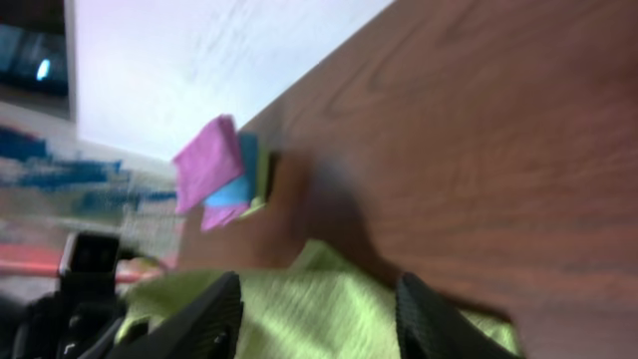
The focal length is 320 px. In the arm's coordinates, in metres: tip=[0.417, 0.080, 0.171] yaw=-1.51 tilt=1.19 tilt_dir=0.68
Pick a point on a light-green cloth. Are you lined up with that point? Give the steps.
Light-green cloth: at (317, 307)
Where the gripper would land, going straight down: (565, 312)
Error right in the picture ≈ -0.178 m
Error up in the picture ≈ 0.008 m
Picture right, in the arm's axes = (cos(yaw), sin(yaw)) = (cos(-1.51), sin(-1.51)) = (0.061, -0.998)
Picture up, in the arm's axes = (-sin(yaw), cos(yaw)) = (0.998, 0.061)
Move = error right × picture right + error up × picture up = -0.178 × (0.061, -0.998) + 0.008 × (0.998, 0.061) = (-0.003, 0.178) m
Target = tip + move = (0.417, 0.080) + (-0.003, 0.178) = (0.414, 0.258) m
Distance to move = √((-0.003)² + 0.178²) = 0.178 m
Lined up (within 0.02 m)? 0.178 ≥ 0.02, so no
